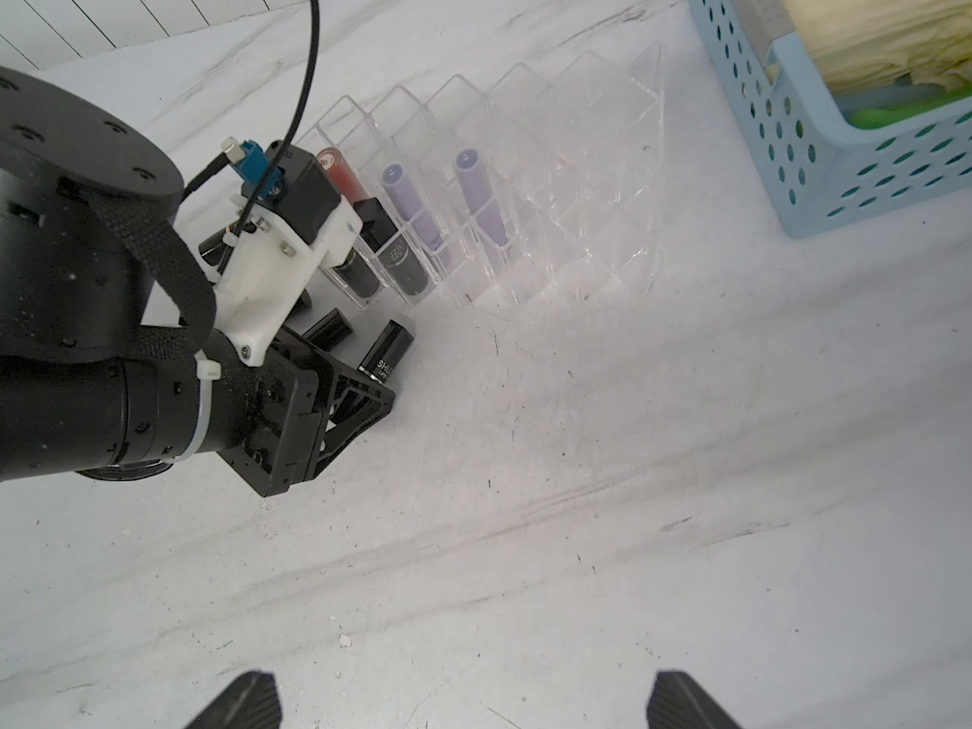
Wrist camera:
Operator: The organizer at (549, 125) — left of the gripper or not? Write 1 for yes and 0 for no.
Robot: 0
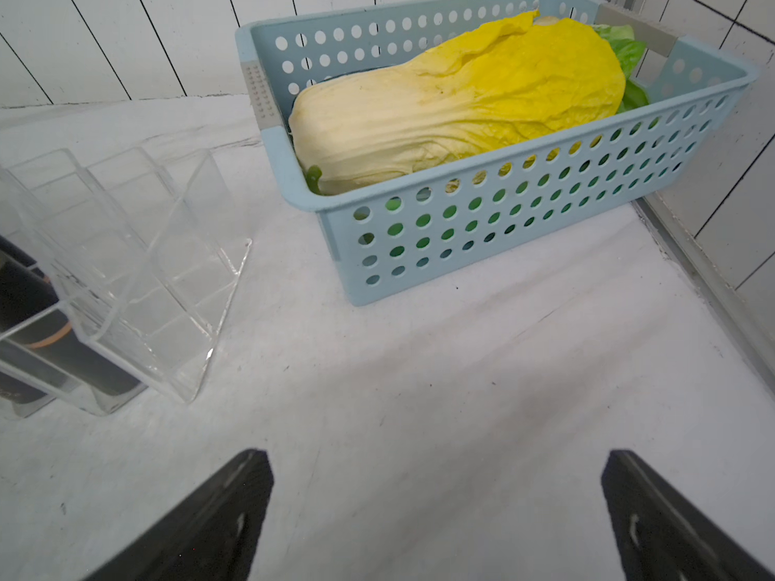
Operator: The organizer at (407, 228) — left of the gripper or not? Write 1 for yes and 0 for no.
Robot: 1
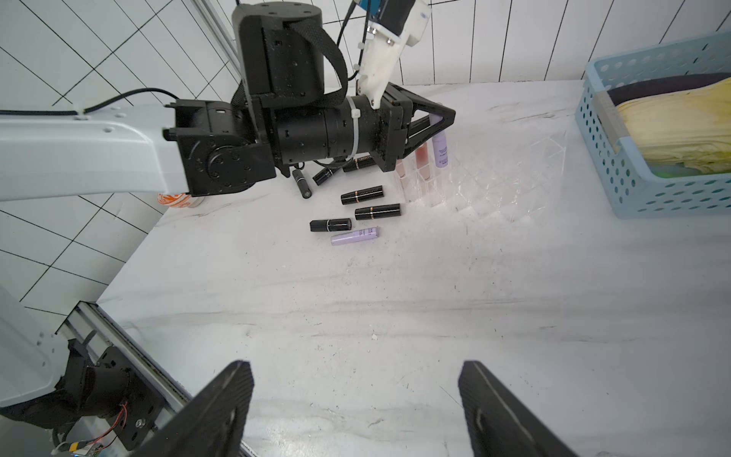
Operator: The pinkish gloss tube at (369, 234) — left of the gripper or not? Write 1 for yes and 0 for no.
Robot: 0
